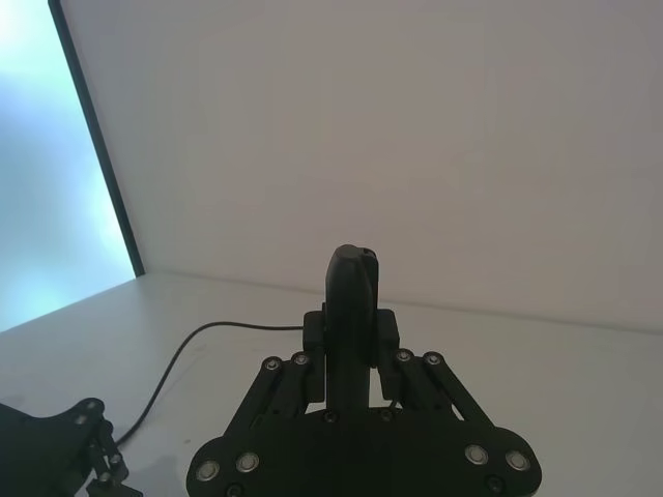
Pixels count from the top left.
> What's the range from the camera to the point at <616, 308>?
It's about 50.0 cm away.
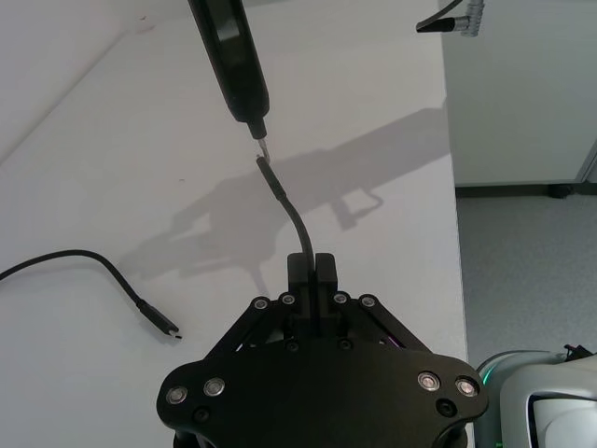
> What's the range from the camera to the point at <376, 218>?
It's about 29.6 cm away.
